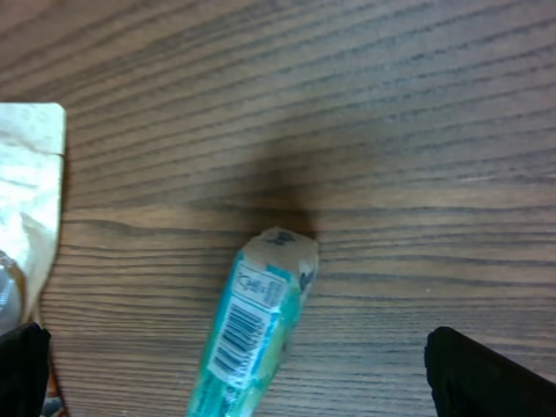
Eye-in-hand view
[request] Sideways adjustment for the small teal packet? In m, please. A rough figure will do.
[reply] right: 0.01 m
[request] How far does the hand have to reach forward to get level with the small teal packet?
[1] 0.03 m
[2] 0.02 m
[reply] [1]
